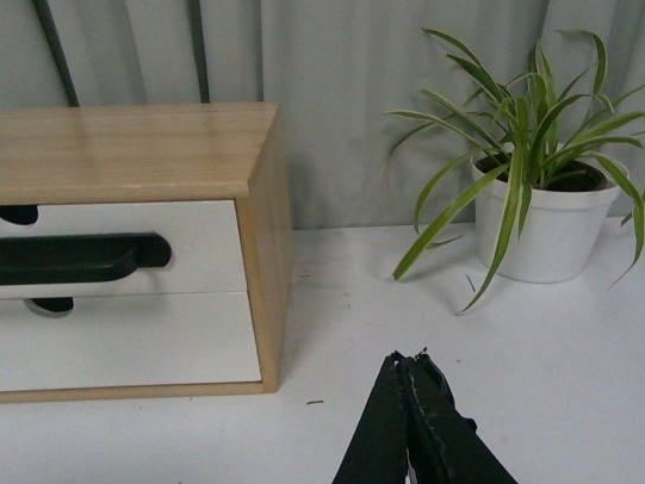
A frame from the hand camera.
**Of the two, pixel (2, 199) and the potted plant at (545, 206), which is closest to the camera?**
Pixel (2, 199).

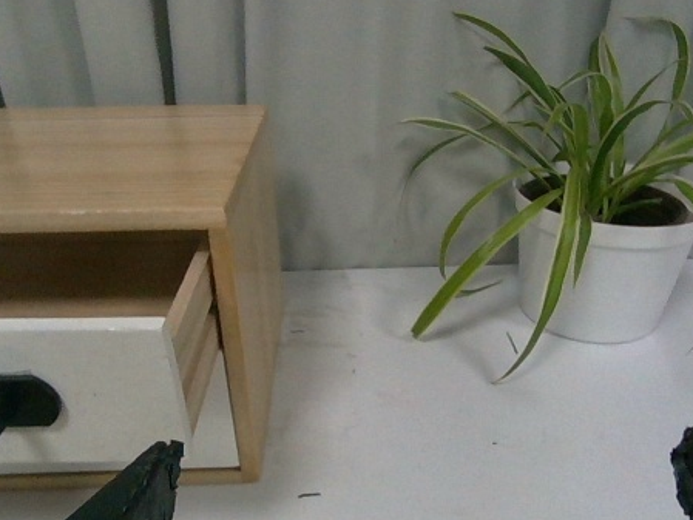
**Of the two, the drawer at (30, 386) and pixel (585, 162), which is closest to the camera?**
The drawer at (30, 386).

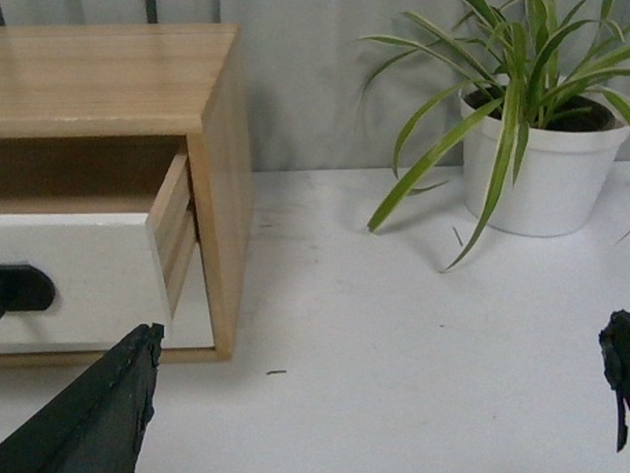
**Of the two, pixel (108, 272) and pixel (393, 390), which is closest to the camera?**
Pixel (108, 272).

